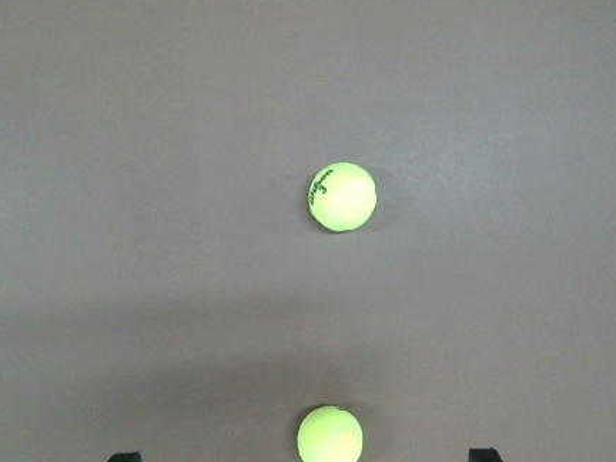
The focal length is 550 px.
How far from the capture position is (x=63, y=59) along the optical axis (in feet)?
1.953

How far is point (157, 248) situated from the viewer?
595 mm

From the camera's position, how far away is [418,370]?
58.5cm

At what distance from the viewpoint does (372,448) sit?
58.9 cm

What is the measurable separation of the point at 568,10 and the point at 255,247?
1.349 ft

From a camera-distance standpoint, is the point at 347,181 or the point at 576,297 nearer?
the point at 347,181

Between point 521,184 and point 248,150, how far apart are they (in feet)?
0.952

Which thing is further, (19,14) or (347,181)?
(19,14)

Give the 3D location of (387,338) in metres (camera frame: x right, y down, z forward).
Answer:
(0.085, 0.116, 0.586)

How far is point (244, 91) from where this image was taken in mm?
587

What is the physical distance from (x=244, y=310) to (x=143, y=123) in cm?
22.2

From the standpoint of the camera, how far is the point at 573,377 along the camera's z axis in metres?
0.577

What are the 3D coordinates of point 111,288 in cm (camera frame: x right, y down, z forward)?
(-20.8, 6.2, 59.8)

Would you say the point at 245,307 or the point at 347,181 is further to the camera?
the point at 245,307

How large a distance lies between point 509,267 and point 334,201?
0.682 ft

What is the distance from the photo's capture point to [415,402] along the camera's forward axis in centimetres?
58.6

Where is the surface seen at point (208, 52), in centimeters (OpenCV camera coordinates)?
(-10.2, -18.5, 58.8)

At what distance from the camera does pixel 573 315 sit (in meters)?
0.576

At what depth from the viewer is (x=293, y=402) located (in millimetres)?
592

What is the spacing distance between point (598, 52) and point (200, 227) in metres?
0.458

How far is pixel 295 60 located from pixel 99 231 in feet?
0.900
